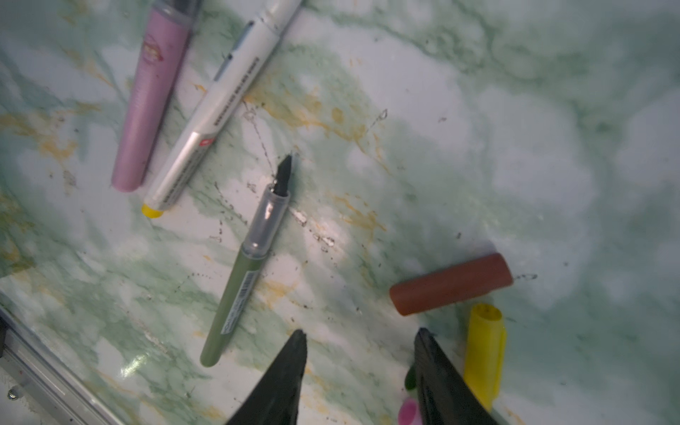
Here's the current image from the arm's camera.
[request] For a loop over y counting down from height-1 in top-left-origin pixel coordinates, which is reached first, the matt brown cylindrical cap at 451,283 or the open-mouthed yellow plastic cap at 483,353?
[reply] the open-mouthed yellow plastic cap
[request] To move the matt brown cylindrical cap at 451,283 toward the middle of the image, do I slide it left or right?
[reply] left
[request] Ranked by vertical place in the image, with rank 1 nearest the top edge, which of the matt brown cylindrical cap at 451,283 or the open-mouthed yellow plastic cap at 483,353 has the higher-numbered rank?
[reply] the open-mouthed yellow plastic cap
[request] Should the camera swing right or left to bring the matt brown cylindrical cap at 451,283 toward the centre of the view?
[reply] right
